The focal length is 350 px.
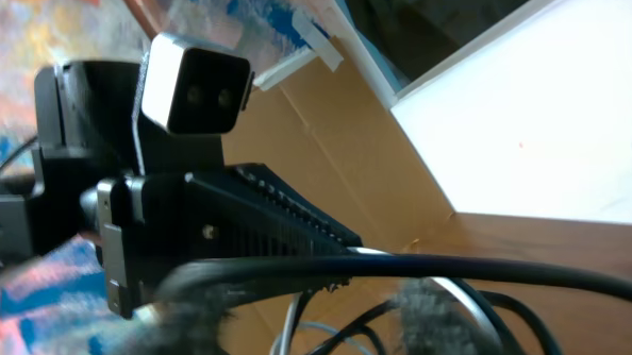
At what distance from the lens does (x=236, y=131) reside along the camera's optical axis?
0.90 meters

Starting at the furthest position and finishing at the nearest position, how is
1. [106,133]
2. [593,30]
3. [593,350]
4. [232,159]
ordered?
[232,159]
[593,30]
[593,350]
[106,133]

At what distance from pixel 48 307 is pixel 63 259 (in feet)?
0.39

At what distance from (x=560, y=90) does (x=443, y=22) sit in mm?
299

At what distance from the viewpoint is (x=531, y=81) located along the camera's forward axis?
561 millimetres

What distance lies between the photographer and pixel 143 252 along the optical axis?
0.15m

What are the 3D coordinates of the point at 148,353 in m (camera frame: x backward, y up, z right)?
(-0.060, -0.031, -0.030)

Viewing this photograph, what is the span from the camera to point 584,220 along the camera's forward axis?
0.62 meters

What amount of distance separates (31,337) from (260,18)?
3.244 feet

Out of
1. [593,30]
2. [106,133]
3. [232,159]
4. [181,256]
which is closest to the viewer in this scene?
[181,256]

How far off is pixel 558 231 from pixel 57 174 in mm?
750

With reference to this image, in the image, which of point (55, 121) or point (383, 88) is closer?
point (55, 121)

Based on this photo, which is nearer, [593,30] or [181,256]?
[181,256]

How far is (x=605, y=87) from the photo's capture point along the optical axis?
469 mm

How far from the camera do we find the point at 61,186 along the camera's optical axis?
8.63 inches

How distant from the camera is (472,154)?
789 mm

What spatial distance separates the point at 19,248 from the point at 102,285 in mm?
755

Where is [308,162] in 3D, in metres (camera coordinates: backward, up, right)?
(-0.930, 0.041, -0.022)

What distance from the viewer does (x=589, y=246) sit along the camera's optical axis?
55.8cm

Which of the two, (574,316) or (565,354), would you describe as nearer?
(565,354)

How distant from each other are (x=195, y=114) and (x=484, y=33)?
0.61 meters

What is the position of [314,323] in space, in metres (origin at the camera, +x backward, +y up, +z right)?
(-0.877, -0.372, -0.005)

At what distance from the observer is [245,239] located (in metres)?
0.15
